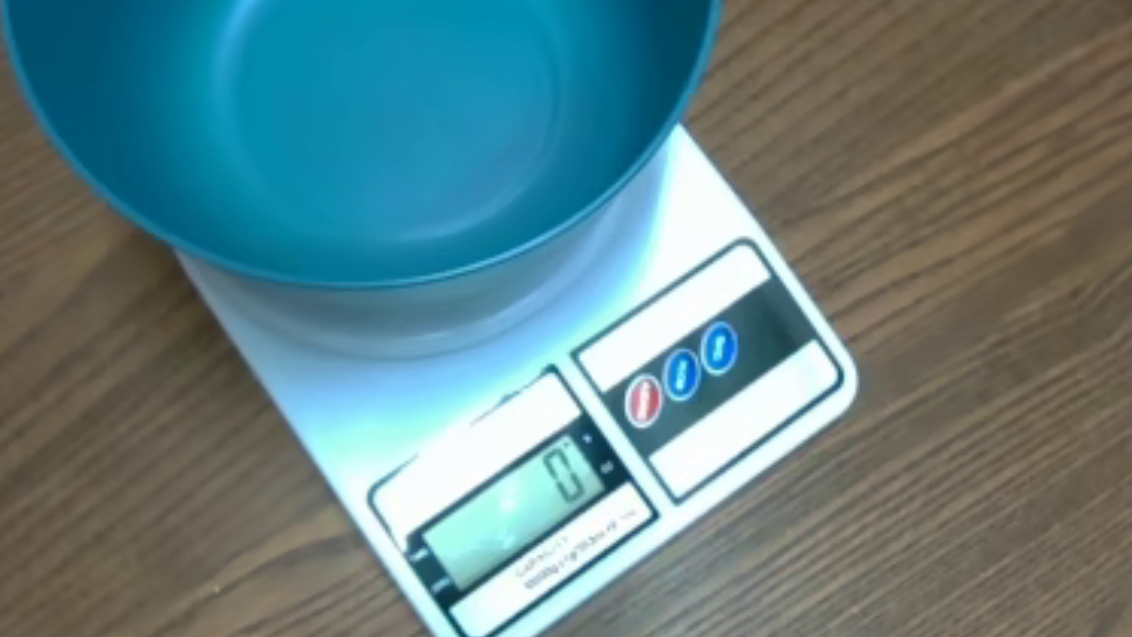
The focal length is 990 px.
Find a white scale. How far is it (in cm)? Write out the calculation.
Location: (526, 441)
Opposite edges: (324, 472), (734, 195)
Size in the image = sqrt((734 - 324)^2 + (472 - 195)^2) = 495 px
Actual size ≈ 15.1 cm
Depth = focal length * actual size / size in the image = 990 * 15.1 / 495 = 30.2 cm
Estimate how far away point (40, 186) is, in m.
0.322
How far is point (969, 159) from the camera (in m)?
0.342
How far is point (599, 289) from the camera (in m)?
0.300
